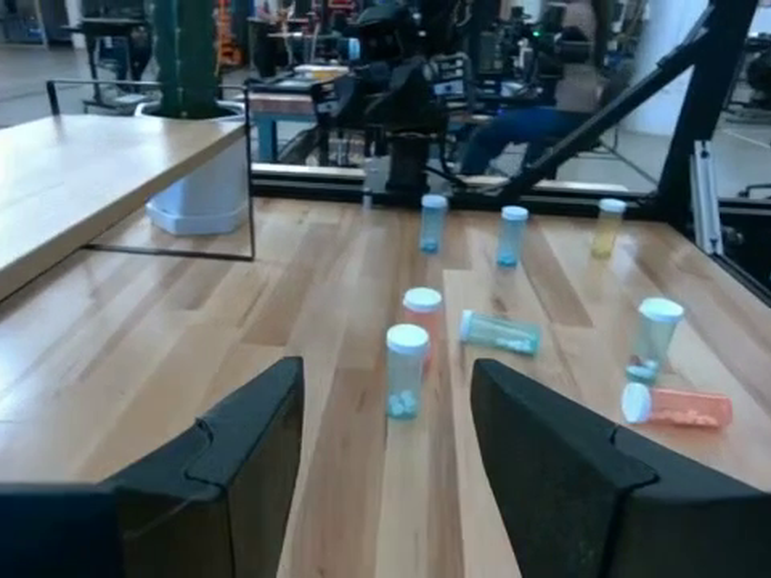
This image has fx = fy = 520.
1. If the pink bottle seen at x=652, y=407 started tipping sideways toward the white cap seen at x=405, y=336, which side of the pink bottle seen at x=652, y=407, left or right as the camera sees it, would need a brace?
Left
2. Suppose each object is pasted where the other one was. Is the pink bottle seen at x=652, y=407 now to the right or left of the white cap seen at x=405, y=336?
Left
